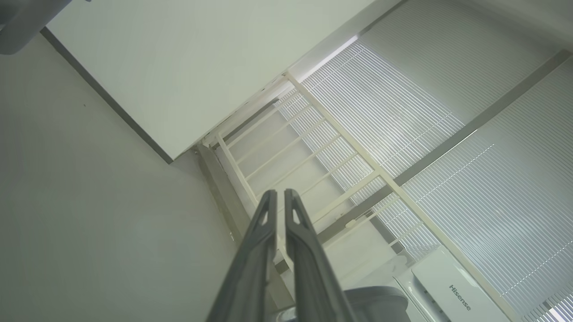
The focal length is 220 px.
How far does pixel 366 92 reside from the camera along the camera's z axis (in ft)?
4.909

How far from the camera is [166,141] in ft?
4.466

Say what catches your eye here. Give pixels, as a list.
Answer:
- window (402, 112)

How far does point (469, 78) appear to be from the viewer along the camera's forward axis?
4.322ft

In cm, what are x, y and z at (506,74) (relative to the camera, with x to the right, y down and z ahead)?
(135.1, -50.4, 124.8)

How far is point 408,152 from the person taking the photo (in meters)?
1.286

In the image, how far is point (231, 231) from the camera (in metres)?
1.422

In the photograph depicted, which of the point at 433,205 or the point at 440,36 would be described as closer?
the point at 433,205

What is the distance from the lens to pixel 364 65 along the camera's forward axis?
1.566m

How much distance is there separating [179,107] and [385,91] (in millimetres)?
1333

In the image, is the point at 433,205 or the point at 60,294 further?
the point at 433,205

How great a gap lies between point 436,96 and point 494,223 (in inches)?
30.73

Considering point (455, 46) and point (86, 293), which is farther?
point (455, 46)

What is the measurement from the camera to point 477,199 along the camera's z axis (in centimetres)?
109.2

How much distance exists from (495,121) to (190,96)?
1.783m

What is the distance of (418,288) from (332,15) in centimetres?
138.7

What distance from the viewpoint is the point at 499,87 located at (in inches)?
48.79

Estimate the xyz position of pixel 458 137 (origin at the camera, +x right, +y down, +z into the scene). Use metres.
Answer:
(0.993, -0.108, 1.217)
